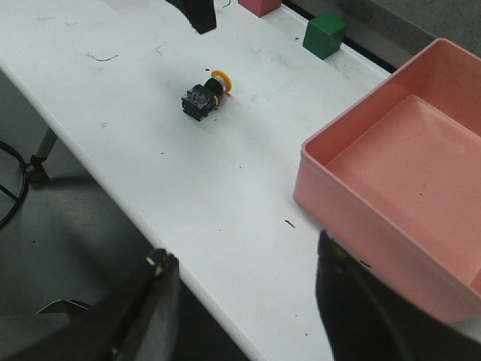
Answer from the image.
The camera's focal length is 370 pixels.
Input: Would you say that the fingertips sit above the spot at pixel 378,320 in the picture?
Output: Yes.
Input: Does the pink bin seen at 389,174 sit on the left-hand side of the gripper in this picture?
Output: no
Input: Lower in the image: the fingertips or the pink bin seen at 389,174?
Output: The fingertips are lower in the image.
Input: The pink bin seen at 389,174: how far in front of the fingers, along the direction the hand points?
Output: The pink bin seen at 389,174 is 0.375 metres ahead.
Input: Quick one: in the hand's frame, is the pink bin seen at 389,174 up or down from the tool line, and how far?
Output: It's 0.110 metres down.
